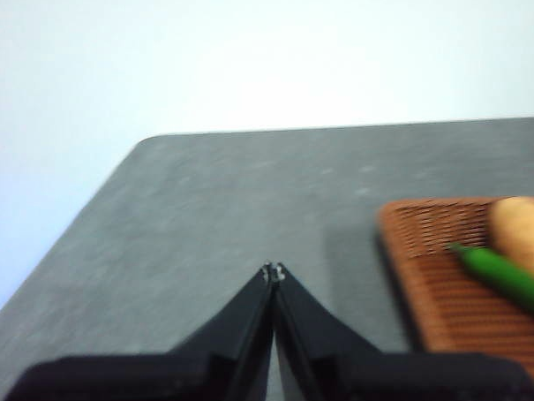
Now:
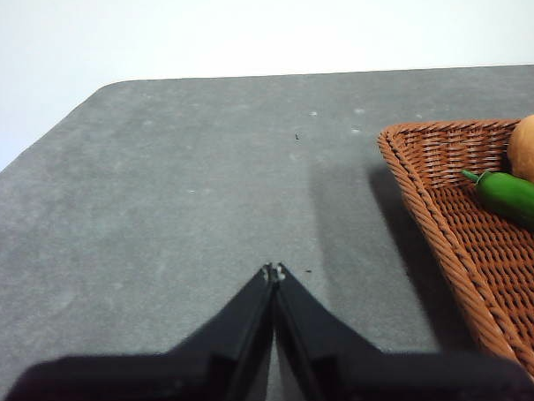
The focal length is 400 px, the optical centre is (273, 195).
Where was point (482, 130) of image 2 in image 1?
[469, 206]
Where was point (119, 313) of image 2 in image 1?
hidden
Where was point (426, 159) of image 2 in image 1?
[422, 230]
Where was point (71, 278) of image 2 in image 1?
[136, 332]
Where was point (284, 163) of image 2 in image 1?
[302, 224]
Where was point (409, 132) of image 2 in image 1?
[405, 208]
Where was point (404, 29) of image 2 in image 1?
[408, 89]
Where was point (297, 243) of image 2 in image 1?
hidden
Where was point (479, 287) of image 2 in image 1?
hidden
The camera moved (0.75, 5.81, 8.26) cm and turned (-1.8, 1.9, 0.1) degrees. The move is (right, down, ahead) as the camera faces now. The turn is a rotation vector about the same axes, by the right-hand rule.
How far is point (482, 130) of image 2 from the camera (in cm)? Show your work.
In image 1: (469, 206)
Lens distortion: small
With the camera's turn undone = (469, 206) rotated by (1.8, -1.9, -0.1) degrees = (453, 193)
Shift in y = 193 − 130 = 63 px
Pixels from centre = 193 − 195 = -2 px
Depth = (focal length × move down − pixels from centre × move ahead) / shift = (400 × 5.81 − (-2) × 8.26) / 63 = (2324 − (-16.52)) / 63 = 2340.52 / 63 = 37.2 cm
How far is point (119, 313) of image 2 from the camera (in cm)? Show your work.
In image 1: hidden, so can't triangulate
Estimated depth ≈ 27.7 cm
